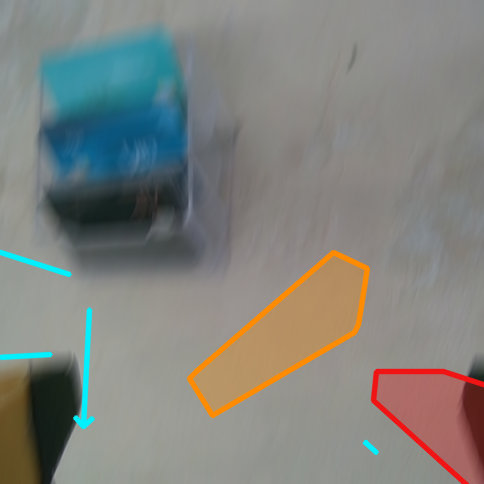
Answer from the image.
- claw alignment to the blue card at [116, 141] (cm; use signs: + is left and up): (8.6, 2.1)
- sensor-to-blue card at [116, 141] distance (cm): 22.3
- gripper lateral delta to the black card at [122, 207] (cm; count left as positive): 8.1
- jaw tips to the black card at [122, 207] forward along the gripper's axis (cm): 13.5
